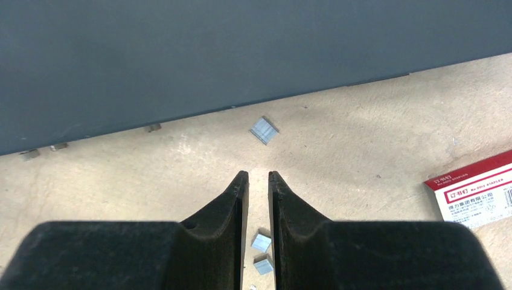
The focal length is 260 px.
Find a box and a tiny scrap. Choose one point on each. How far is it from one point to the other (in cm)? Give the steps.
Box: at (471, 190), depth ≈ 16.4 cm
Tiny scrap: at (264, 130), depth ≈ 17.7 cm
Offset in the image plane ≈ 13.7 cm
Depth offset = 17.7 - 16.4 = 1.3 cm
Straight-line distance = √(offset in the image plane² + depth offset²) = √(13.7² + 1.3²) = 13.8 cm
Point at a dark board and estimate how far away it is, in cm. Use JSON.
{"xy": [116, 66], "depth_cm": 12.7}
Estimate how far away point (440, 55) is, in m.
0.114
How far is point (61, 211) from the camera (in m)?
0.214
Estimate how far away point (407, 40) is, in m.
0.114
